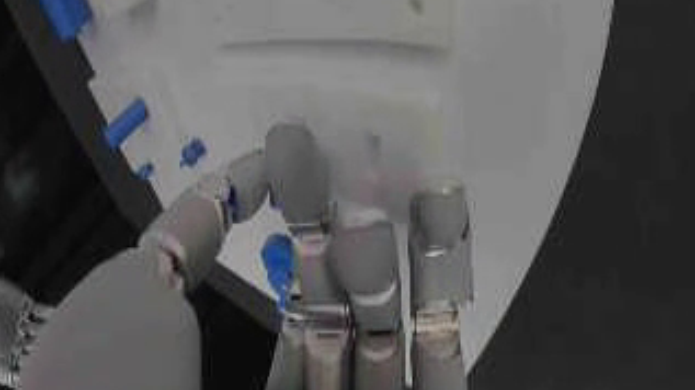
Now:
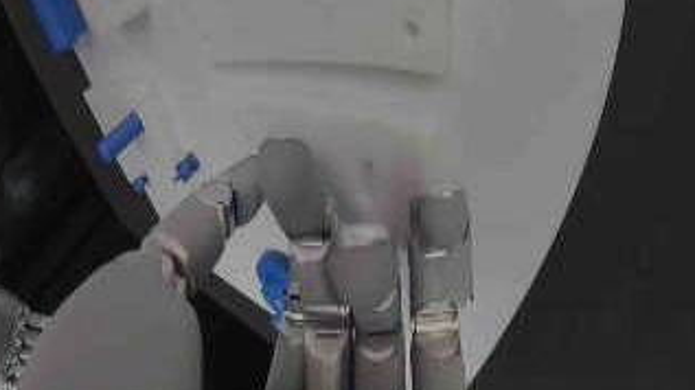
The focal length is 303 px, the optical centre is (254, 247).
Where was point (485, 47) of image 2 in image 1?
[485, 24]
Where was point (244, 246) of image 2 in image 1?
[248, 234]
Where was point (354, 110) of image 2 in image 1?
[359, 88]
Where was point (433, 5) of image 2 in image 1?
out of view
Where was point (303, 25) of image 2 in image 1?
[310, 5]
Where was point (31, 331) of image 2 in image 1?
[35, 323]
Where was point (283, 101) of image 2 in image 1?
[290, 82]
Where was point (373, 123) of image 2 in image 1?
[378, 101]
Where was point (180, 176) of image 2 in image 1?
[186, 161]
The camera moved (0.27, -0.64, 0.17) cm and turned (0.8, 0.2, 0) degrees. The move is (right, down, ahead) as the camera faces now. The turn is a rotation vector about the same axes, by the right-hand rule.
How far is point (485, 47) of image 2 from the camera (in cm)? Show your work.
In image 1: (485, 24)
Lens distortion: too large to triangulate
Depth ≈ 6.2 cm
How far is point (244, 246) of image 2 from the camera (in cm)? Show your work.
In image 1: (248, 234)
Lens distortion: small
With the camera's turn undone = (248, 234) rotated by (-0.8, -0.2, 0) degrees = (247, 238)
Parallax in y = 238 - 246 = -8 px, too small to triangulate
Depth ≈ 26.6 cm
